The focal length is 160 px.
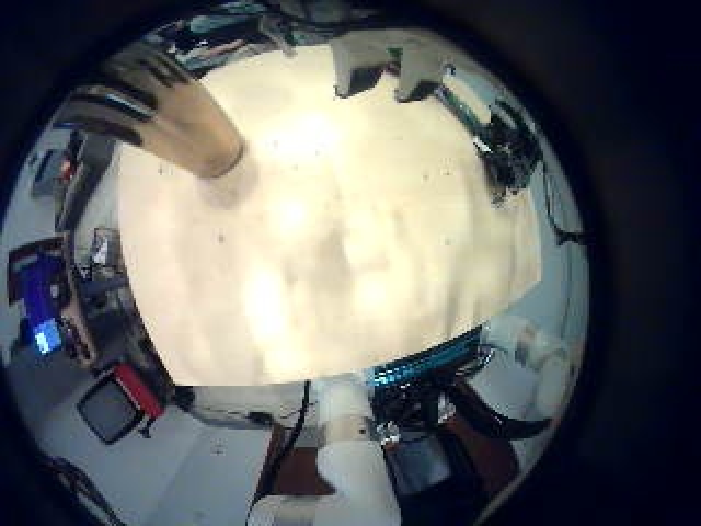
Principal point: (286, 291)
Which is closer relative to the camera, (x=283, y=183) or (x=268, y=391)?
(x=283, y=183)

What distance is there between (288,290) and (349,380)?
0.21 m

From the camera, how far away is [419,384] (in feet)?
1.03

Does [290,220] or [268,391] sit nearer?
[290,220]

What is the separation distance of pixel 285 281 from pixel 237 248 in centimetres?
9.2

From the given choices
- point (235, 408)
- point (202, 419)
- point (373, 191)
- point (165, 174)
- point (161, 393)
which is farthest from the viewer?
point (202, 419)

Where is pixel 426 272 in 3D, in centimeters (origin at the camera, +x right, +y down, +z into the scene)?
(21.9, -3.1, 21.3)

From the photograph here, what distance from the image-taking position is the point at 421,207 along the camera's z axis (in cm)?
19.1

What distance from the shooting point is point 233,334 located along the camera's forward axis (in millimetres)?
284

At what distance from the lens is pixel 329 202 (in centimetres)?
21.3

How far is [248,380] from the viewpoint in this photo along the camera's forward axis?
30.5cm

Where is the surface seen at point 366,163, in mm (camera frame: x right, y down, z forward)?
(116, -192, 189)

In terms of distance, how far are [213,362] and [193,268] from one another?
19.6 cm

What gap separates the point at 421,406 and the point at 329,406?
1.242 ft

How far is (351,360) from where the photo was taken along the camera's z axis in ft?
0.87

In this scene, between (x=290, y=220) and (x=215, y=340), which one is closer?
(x=290, y=220)

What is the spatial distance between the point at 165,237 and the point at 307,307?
29.7 centimetres

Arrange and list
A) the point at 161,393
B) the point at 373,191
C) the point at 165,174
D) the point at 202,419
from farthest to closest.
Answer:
the point at 202,419 → the point at 161,393 → the point at 165,174 → the point at 373,191

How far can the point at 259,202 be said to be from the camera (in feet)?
0.74

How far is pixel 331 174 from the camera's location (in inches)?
7.94

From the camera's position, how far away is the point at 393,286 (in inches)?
8.91

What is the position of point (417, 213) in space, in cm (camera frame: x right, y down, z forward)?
(19.7, -12.1, 19.5)

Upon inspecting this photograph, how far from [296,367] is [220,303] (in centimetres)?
17.8
